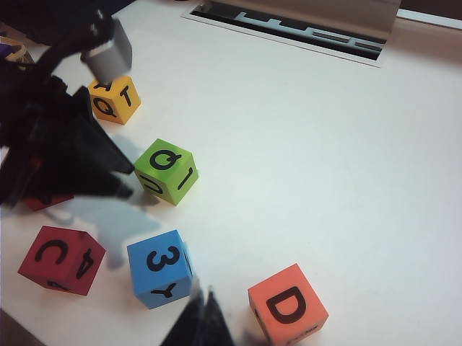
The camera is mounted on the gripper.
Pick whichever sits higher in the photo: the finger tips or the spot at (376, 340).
The finger tips

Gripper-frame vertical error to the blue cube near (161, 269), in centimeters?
Down: 15.5 cm

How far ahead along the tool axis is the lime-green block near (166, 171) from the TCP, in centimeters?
25.4 cm

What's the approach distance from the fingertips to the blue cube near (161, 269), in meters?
0.149 m

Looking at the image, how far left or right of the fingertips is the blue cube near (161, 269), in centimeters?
Left: 6.3 cm

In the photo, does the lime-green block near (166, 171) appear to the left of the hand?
Yes

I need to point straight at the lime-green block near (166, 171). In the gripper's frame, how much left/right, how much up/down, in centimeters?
Left: 7.4 cm, down: 11.2 cm

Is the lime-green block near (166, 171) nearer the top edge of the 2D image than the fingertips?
Yes

